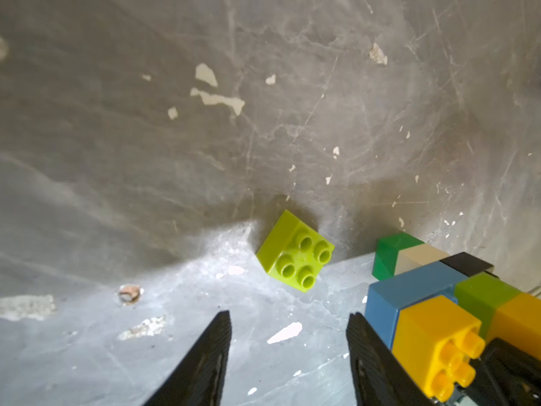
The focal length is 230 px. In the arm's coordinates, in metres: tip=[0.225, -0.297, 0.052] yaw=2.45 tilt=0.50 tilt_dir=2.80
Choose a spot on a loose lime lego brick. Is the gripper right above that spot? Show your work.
Loose lime lego brick: at (295, 251)
Spot straight below the gripper: (249, 268)
Offset right in the image ≈ 0.019 m
Offset up in the image ≈ 0.015 m
Image right, in the arm's axes = (cos(yaw), sin(yaw)) = (cos(2.45), sin(2.45)) = (-0.770, 0.638)
Image up, in the arm's axes = (-sin(yaw), cos(yaw)) = (-0.638, -0.770)
Move = offset right × image right + offset up × image up = 0.019 × (-0.770, 0.638) + 0.015 × (-0.638, -0.770) = (-0.024, 0.001) m
New position = tip + move = (0.225, -0.297) + (-0.024, 0.001) = (0.201, -0.296) m
Distance to move = √((-0.024)² + 0.001²) = 0.024 m
Lined up (within 0.02 m)? 0.024 ≥ 0.02, so no
